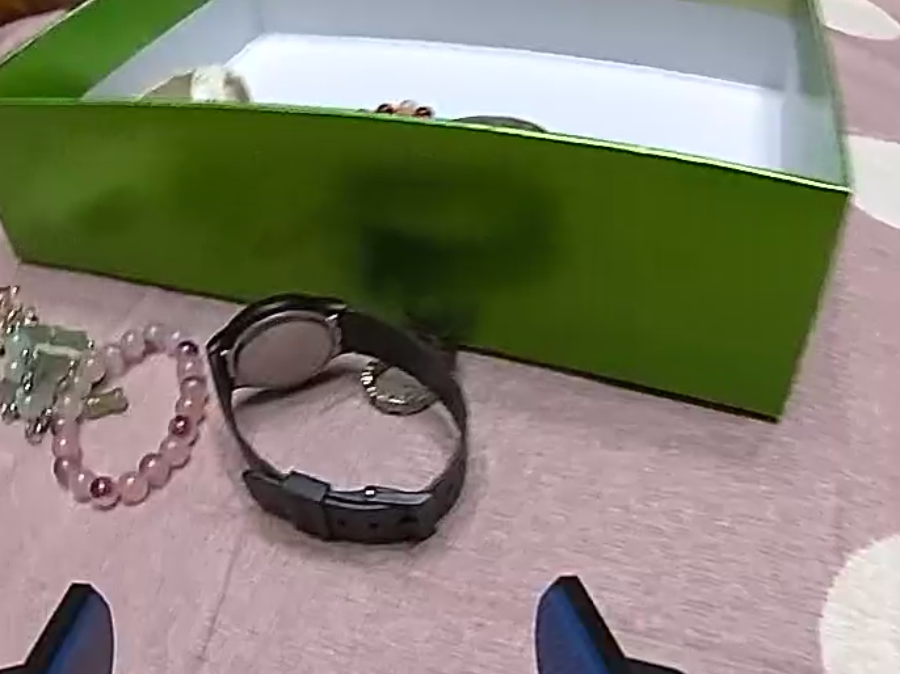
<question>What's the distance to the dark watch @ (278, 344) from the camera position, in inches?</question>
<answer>approximately 8.4 in</answer>
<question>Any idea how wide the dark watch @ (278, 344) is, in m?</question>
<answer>approximately 0.067 m</answer>
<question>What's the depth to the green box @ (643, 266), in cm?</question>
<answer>approximately 18.1 cm</answer>
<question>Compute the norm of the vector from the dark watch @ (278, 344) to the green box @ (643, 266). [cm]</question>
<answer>approximately 9.6 cm</answer>
